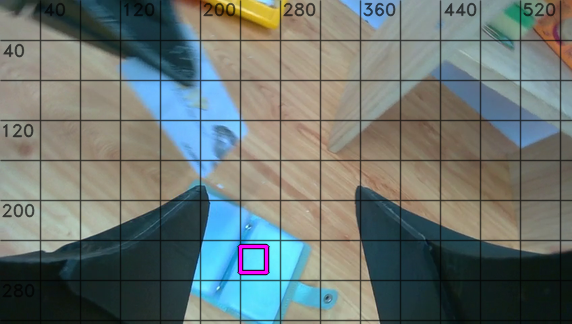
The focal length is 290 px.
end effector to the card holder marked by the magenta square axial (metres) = 0.035
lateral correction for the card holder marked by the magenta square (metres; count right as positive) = -0.026
